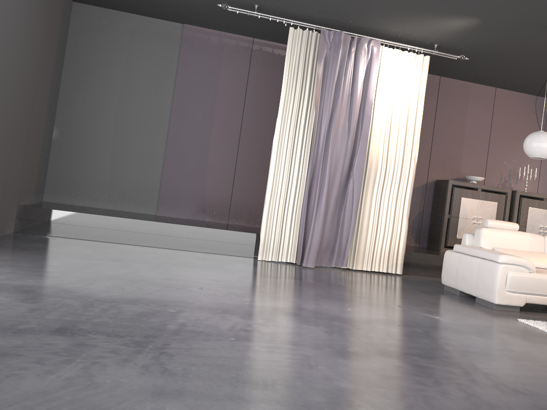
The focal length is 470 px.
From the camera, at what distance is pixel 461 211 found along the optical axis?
23.1ft

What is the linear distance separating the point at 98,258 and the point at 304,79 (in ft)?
10.3

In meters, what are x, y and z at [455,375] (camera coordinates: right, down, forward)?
(0.94, 1.00, 2.44)

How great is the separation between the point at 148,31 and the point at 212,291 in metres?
4.30

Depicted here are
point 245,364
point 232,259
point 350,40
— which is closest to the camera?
point 245,364

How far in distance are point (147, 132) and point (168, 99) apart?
21.9 inches

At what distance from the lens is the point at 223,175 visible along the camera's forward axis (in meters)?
6.72

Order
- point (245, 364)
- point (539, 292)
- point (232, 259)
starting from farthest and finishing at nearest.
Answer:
1. point (232, 259)
2. point (539, 292)
3. point (245, 364)

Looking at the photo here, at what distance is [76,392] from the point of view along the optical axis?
1.69 metres

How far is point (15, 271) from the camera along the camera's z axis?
3399 millimetres

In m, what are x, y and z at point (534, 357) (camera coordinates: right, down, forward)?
(1.65, 1.11, 2.98)

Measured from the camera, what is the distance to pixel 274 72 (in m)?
6.88

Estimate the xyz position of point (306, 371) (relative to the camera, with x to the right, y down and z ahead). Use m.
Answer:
(0.16, 0.88, 2.21)

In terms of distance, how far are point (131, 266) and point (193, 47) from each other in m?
3.60

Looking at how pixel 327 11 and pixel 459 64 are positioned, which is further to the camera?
pixel 459 64

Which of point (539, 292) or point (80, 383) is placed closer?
point (80, 383)

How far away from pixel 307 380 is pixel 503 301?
3.13 metres

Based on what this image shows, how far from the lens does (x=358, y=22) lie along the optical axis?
5.72 metres

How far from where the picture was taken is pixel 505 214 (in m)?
7.23

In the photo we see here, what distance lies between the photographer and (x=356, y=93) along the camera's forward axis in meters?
5.74

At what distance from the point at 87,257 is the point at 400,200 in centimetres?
375

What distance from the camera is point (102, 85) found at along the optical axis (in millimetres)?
6409

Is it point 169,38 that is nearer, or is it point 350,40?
point 350,40
